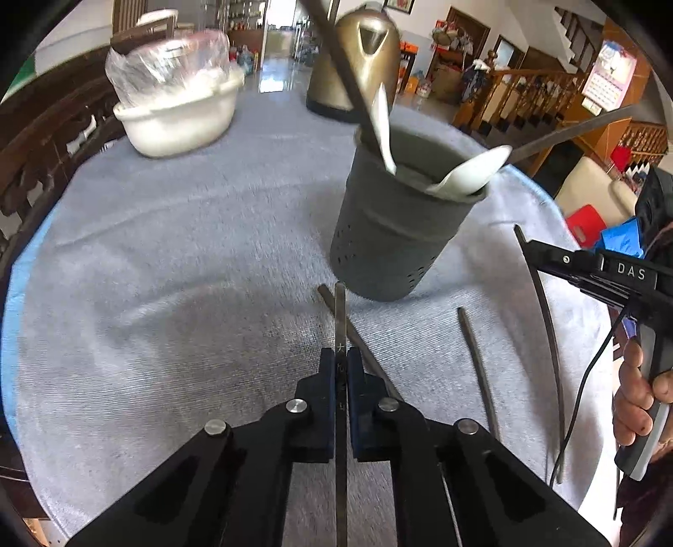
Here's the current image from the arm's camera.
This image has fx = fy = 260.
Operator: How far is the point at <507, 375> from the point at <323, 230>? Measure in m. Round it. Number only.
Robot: 0.20
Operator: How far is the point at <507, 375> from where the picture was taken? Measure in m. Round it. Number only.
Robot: 0.17
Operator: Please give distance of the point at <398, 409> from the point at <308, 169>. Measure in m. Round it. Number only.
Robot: 0.26
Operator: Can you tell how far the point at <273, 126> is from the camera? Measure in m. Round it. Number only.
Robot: 0.32
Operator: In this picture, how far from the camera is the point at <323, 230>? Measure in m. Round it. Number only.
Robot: 0.21
